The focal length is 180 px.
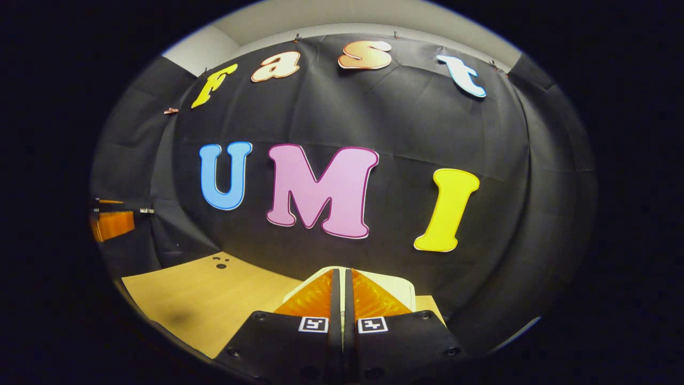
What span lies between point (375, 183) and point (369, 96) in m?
0.314

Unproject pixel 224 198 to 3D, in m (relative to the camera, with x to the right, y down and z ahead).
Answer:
(-0.466, 0.000, 0.566)

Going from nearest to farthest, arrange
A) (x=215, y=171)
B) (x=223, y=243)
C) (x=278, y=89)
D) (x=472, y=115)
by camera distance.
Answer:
(x=472, y=115) < (x=278, y=89) < (x=215, y=171) < (x=223, y=243)

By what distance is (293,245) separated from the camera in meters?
0.573

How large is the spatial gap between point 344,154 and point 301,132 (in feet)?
0.537

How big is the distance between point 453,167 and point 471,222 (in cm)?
21.5

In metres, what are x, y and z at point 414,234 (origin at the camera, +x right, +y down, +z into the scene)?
(0.222, 0.127, 0.482)

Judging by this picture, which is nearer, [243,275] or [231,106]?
[231,106]

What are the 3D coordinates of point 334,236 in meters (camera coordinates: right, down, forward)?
(-0.024, 0.139, 0.531)

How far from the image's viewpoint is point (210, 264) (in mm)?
590

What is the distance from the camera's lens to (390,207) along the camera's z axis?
47.9cm

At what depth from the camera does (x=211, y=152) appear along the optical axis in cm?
52.2

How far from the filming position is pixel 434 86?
39.2 centimetres

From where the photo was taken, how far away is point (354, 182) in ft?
1.587

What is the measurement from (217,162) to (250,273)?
0.567 metres

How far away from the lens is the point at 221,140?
1.708 ft

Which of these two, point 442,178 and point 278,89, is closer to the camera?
point 442,178

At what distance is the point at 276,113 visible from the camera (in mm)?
498

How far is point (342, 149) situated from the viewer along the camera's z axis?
0.476 metres

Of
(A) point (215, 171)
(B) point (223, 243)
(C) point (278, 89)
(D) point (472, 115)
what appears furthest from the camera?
(B) point (223, 243)

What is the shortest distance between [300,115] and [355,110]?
0.178m

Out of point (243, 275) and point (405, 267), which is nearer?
point (405, 267)

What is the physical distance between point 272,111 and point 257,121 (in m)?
0.070
